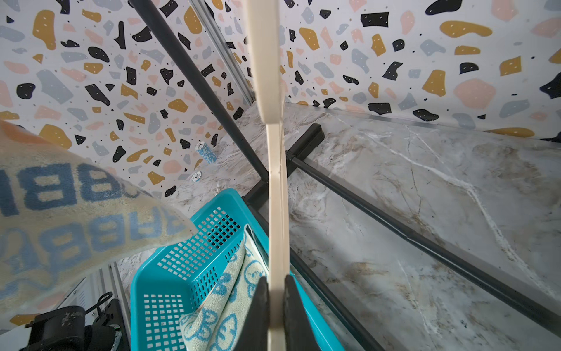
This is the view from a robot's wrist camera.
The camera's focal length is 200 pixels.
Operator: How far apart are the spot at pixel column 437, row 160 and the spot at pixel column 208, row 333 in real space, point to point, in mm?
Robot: 497 millimeters
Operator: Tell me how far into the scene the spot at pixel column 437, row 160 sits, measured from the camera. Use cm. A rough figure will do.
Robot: 38 centimeters
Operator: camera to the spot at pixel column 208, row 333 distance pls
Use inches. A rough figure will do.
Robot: 12 inches
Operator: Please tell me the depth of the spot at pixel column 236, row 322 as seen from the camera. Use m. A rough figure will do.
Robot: 0.33 meters
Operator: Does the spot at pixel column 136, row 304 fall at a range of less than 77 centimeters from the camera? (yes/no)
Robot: yes
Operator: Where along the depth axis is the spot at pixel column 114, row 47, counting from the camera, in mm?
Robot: 532 millimeters
